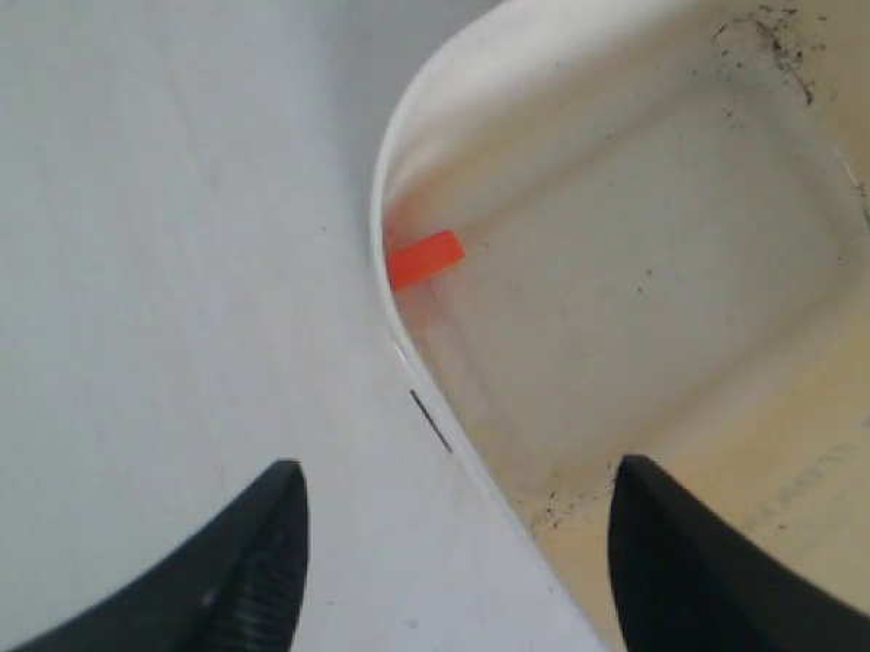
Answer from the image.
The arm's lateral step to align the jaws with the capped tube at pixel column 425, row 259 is 1.3 cm left.
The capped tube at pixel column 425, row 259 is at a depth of 28.4 cm.
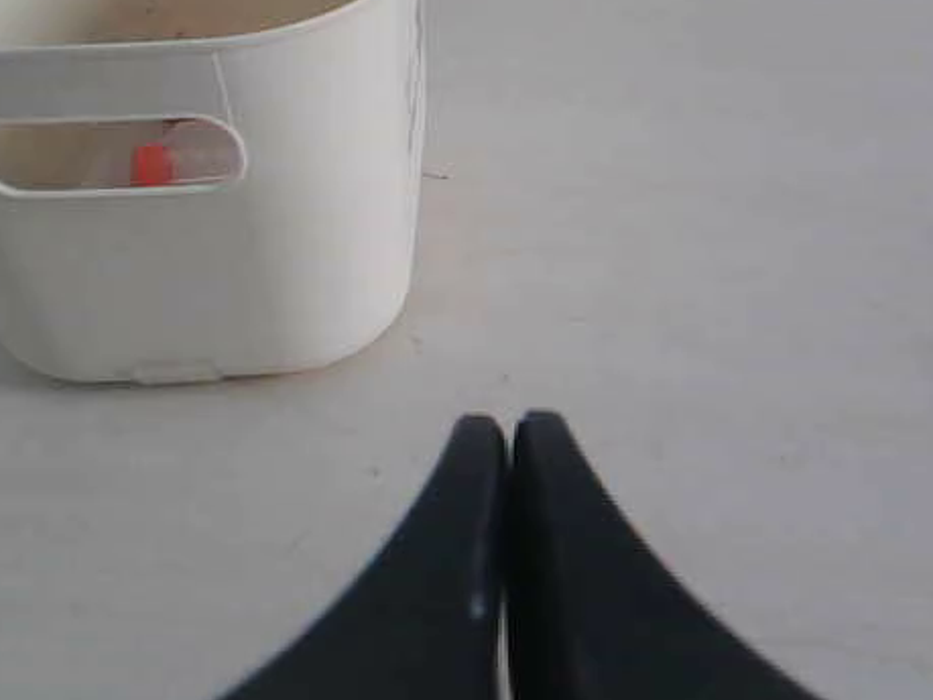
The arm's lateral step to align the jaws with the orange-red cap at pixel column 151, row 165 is 16.8 cm left.
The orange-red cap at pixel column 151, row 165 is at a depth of 47.4 cm.
